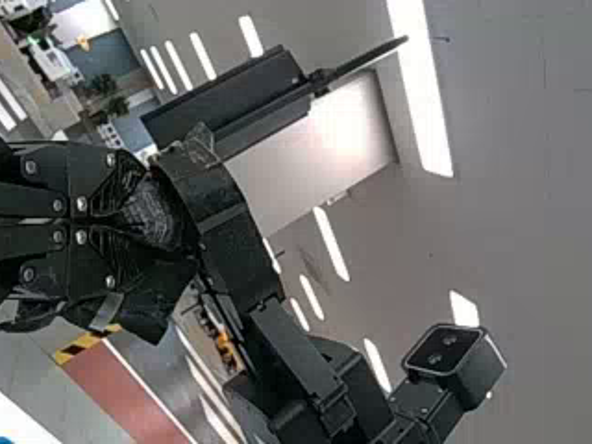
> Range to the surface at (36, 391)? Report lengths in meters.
2.08 m
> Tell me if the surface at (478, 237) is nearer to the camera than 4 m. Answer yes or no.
yes
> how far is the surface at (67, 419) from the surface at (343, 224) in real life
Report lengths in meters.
3.16 m
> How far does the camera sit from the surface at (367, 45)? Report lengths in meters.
2.66 m
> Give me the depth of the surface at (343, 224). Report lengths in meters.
4.56 m
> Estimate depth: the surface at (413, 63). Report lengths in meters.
2.32 m
